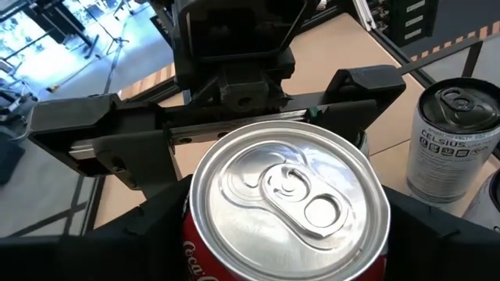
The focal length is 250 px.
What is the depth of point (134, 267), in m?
0.057
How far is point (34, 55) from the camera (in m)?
4.117
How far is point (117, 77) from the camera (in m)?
3.184
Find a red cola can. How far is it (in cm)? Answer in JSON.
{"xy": [287, 219], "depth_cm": 7.4}
